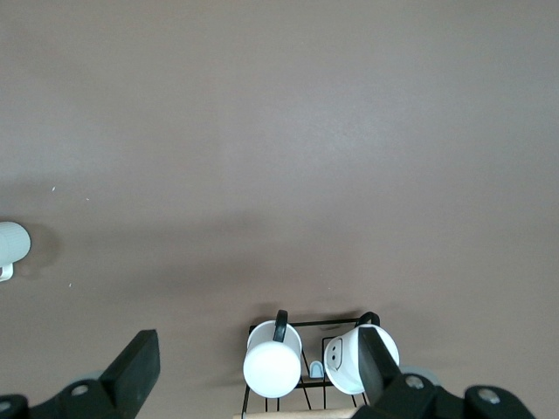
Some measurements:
Camera-to-pixel (51, 216) range? Answer: ~0.628 m
Camera-to-pixel (104, 229) range? Answer: ~0.630 m
Camera-to-pixel (93, 282) range? Answer: ~0.644 m
Camera-to-pixel (485, 346) range? Answer: ~0.654 m
Camera-to-pixel (529, 113) range? Answer: ~0.596 m
Camera-to-pixel (542, 72) range? Answer: ~0.586 m
Find the distance between pixel (403, 270) and the camera. Answer: ~0.636 m
